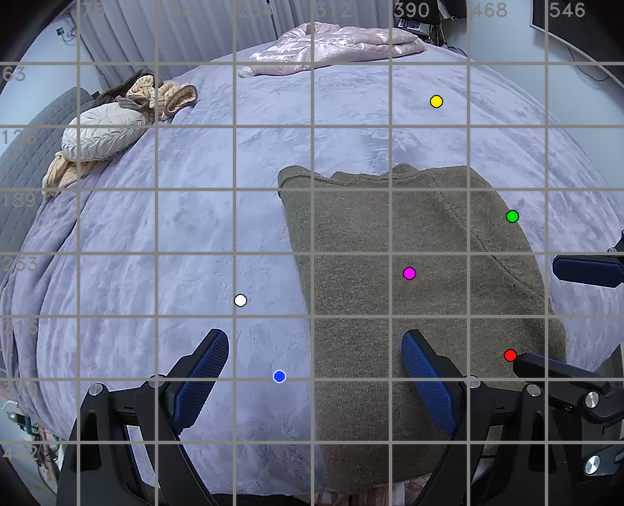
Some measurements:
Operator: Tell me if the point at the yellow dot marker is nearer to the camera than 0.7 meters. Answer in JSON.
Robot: {"answer": true}
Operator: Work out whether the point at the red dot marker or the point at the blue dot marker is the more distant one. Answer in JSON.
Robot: {"answer": "point at the blue dot marker"}
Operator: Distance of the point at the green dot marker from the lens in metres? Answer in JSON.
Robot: {"answer_m": 0.150}
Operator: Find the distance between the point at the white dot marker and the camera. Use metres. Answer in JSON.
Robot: {"answer_m": 0.226}
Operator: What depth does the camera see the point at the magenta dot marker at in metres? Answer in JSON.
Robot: {"answer_m": 0.167}
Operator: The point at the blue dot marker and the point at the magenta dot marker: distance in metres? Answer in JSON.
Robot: {"answer_m": 0.133}
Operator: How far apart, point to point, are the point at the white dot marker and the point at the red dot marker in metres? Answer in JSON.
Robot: {"answer_m": 0.236}
